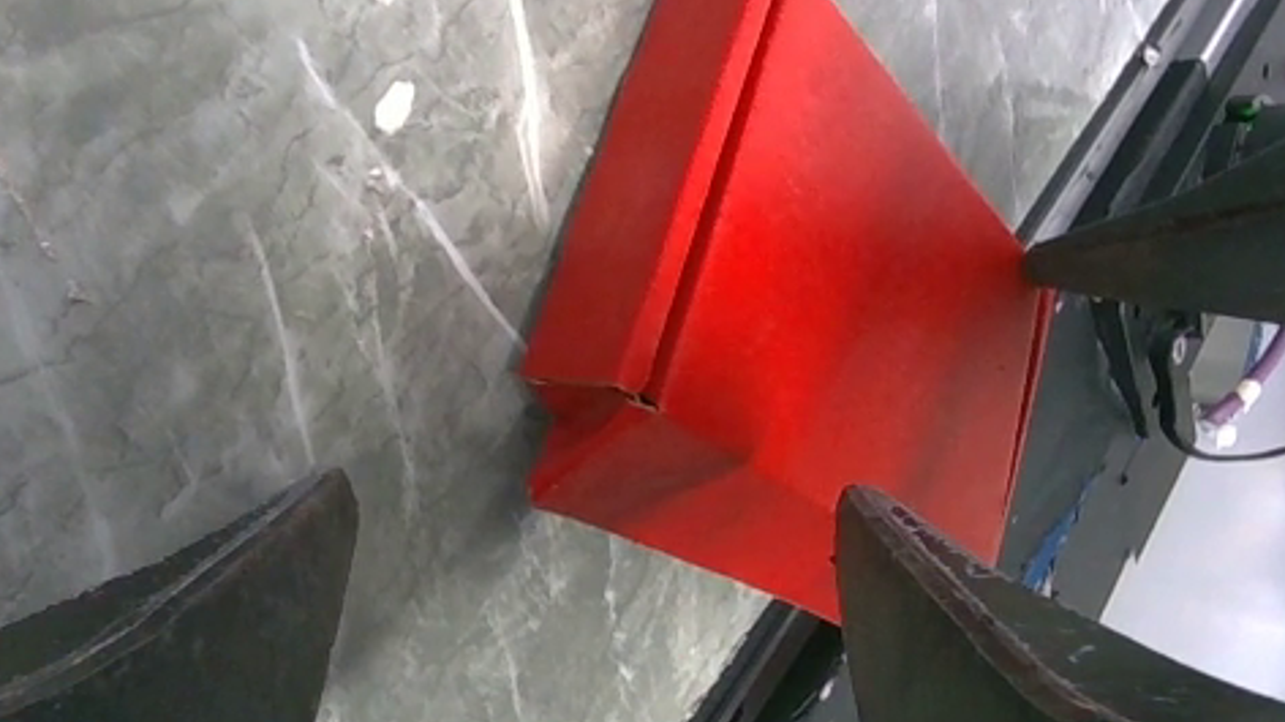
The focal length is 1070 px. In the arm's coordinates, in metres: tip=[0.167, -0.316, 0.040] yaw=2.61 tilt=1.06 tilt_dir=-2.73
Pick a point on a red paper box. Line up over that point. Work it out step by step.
Red paper box: pixel (793, 314)
Going straight down, the gripper lands at: (462, 475)
Offset right in the picture ≈ 0.045 m
Offset up in the picture ≈ 0.025 m
Picture right, in the arm's axes = (cos(yaw), sin(yaw)) = (cos(2.61), sin(2.61)) = (-0.862, 0.507)
Picture up, in the arm's axes = (-sin(yaw), cos(yaw)) = (-0.507, -0.862)
Move = offset right × picture right + offset up × picture up = 0.045 × (-0.862, 0.507) + 0.025 × (-0.507, -0.862) = (-0.051, 0.001) m
Goal = tip + move = (0.167, -0.316) + (-0.051, 0.001) = (0.116, -0.315) m
Distance to move = √((-0.051)² + 0.001²) = 0.051 m
Already lined up (within 0.02 m)? 0.051 ≥ 0.02, so no
